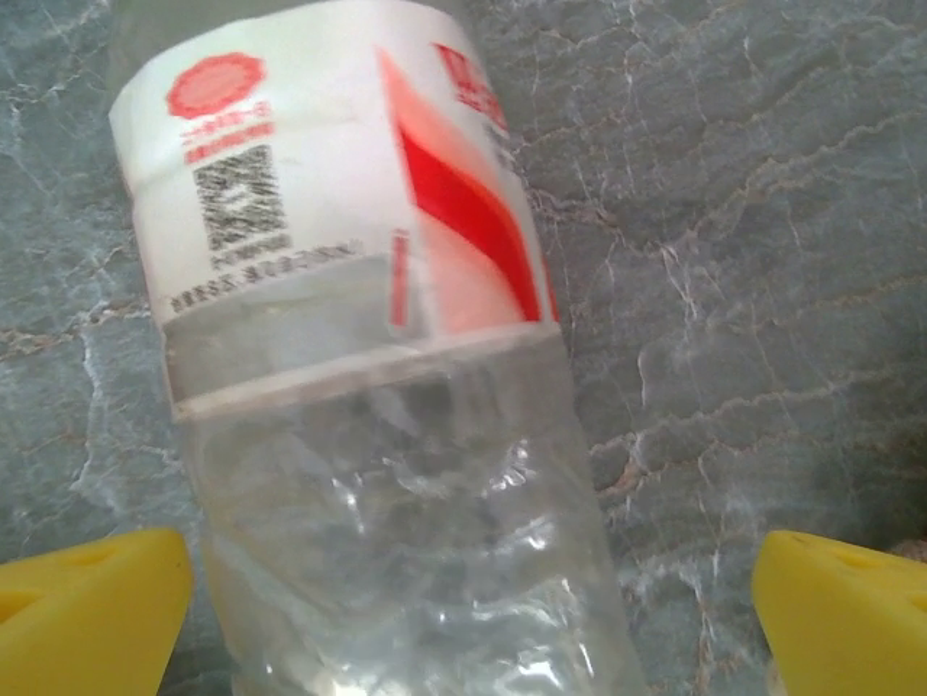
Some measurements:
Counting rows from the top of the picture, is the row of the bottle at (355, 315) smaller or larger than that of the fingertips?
smaller
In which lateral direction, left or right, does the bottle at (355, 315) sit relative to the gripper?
left
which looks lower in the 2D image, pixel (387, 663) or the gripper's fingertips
pixel (387, 663)
